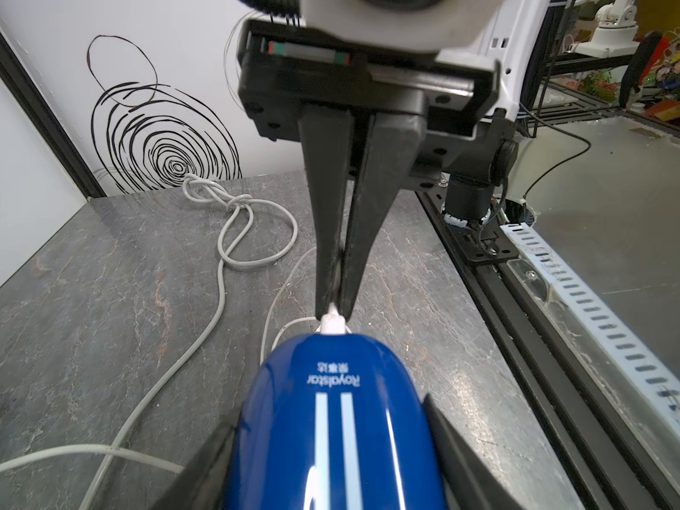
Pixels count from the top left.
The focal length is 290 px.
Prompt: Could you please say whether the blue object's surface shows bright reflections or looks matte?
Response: It shows bright reflections.

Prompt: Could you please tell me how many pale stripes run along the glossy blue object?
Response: There are two pale stripes on the blue object.

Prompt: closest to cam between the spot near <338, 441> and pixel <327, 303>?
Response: Closer: the spot near <338, 441>

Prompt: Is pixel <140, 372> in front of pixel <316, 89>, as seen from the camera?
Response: No.

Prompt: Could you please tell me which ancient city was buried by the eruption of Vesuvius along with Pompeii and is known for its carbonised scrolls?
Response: Herculaneum

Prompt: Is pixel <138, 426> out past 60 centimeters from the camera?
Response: No.

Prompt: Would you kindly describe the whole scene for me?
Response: A glossy blue object with Royalstar branding is in the foreground, and a dark two-fingered gripper is closed near the white piece at its end. A pale cable lies looped across a grey, stone-patterned surface. Behind it are a white panel with black swirling lines and, to the right, metal rails and blurry background clutter.

